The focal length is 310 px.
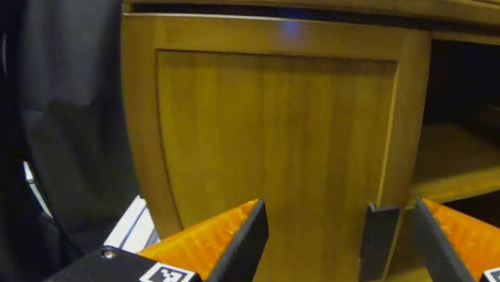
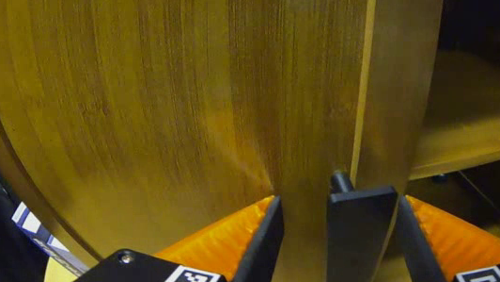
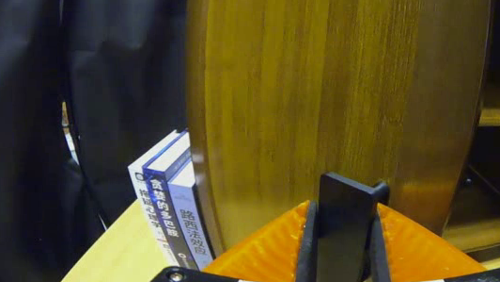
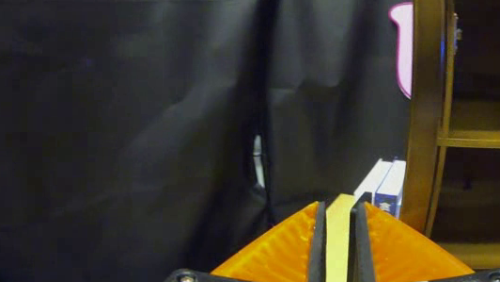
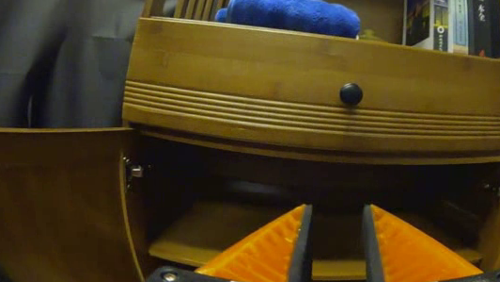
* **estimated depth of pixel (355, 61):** 31 centimeters.
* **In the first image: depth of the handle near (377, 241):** 30 centimeters.
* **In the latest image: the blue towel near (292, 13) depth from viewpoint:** 33 centimeters.
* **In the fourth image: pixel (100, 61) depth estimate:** 42 centimeters.
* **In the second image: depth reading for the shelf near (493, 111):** 20 centimeters.
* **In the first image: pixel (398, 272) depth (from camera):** 42 centimeters.
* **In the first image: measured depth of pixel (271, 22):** 21 centimeters.
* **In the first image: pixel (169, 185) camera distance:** 28 centimeters.
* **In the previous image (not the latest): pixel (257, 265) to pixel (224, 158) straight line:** 55 centimeters.
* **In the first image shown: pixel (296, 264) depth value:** 34 centimeters.
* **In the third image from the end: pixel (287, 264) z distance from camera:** 10 centimeters.
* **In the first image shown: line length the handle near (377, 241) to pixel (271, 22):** 28 centimeters.
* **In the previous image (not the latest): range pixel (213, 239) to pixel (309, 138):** 37 centimeters.
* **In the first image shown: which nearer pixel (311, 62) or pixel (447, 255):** Pixel (447, 255).
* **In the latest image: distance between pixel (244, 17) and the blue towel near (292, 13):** 6 centimeters.
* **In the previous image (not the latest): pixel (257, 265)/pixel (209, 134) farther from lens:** Pixel (209, 134).
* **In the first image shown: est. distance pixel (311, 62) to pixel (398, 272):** 43 centimeters.
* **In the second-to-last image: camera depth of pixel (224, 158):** 63 centimeters.
